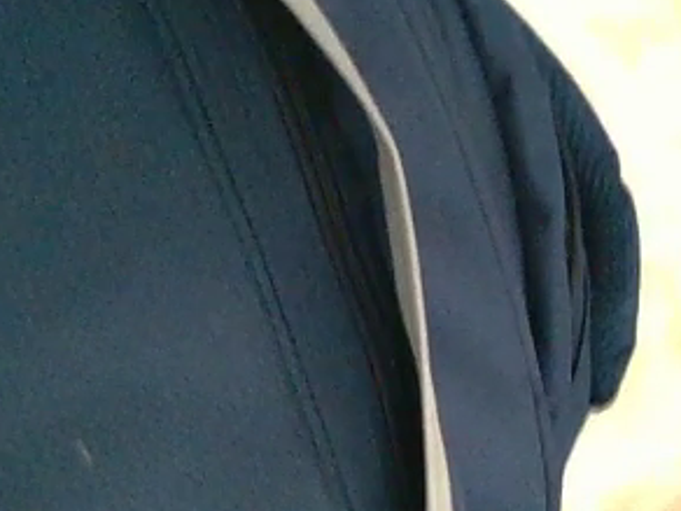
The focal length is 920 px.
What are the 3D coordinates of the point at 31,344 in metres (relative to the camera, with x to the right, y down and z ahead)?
(-0.063, 0.018, 0.182)

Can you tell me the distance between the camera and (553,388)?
26.6 cm

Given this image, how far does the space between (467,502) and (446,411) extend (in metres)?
0.02

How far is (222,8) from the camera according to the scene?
21.6 cm

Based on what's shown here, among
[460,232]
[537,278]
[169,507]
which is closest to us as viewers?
[169,507]

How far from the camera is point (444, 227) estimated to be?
20.9 centimetres

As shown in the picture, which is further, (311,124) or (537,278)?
(537,278)

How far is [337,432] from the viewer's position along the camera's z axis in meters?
0.21

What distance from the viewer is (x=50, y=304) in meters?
0.18

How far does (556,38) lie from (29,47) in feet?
0.80

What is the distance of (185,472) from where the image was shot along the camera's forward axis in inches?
7.43

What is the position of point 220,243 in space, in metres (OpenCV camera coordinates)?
(-0.027, -0.002, 0.206)

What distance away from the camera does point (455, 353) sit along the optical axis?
20.7cm

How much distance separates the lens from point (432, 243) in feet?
0.68

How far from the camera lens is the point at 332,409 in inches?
8.28

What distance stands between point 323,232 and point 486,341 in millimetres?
46

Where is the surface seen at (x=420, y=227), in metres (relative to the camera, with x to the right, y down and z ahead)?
(0.017, -0.006, 0.203)

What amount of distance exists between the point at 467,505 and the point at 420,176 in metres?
0.07

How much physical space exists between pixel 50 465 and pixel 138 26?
98 millimetres

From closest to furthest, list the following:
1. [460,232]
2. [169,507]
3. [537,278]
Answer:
1. [169,507]
2. [460,232]
3. [537,278]

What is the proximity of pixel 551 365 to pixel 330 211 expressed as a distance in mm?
88
